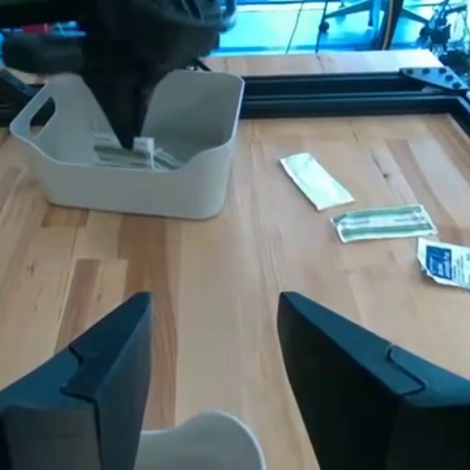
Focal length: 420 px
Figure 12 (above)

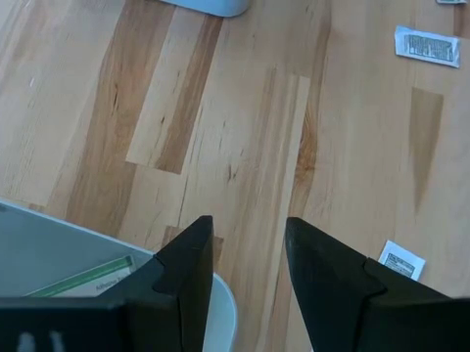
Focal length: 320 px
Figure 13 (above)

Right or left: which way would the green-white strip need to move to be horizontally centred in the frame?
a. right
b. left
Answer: a.
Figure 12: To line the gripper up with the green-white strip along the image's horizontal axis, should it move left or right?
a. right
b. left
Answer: a.
